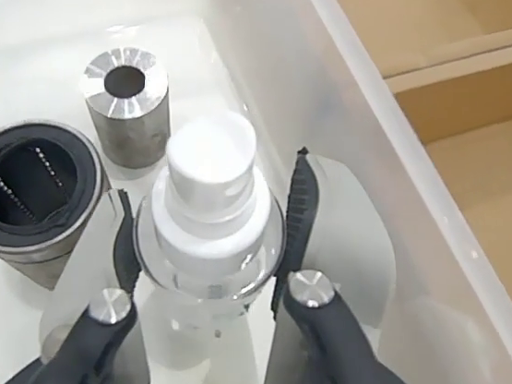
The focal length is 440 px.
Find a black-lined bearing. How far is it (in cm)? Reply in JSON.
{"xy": [30, 204], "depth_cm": 19.2}
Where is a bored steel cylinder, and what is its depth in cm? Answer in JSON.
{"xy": [127, 106], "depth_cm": 18.8}
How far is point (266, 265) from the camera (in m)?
0.109
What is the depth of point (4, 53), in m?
0.253
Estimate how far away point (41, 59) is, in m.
0.253
